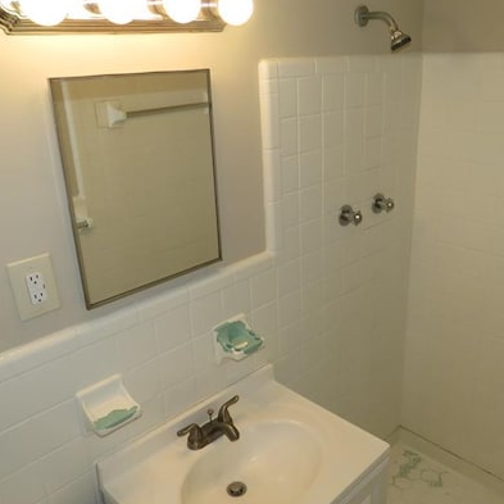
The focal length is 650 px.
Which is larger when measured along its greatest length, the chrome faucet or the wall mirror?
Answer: The wall mirror
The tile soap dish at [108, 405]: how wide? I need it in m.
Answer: 0.14 metres
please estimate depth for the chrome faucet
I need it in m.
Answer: 1.60 metres
